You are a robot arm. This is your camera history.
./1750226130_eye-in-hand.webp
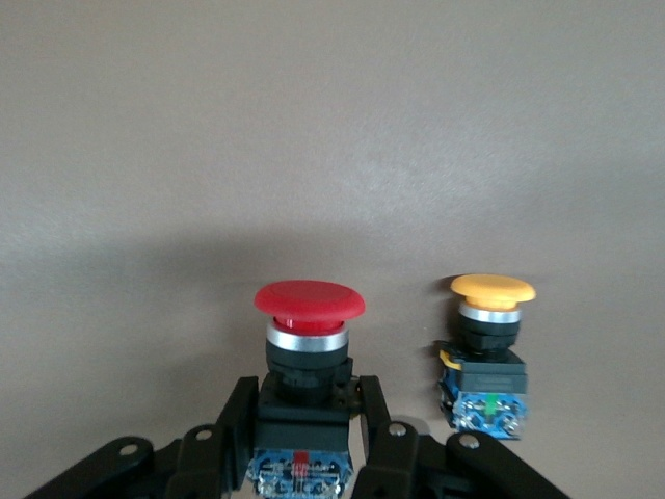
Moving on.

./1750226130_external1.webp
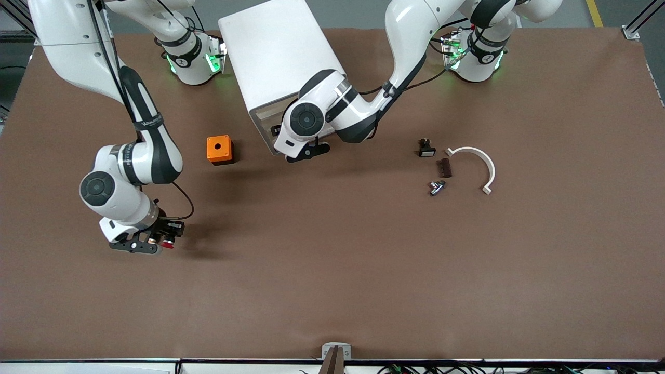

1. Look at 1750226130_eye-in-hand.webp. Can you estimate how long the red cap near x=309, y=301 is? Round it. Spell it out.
Four centimetres.
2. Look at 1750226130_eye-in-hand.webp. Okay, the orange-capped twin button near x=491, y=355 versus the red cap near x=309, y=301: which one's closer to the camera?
The red cap.
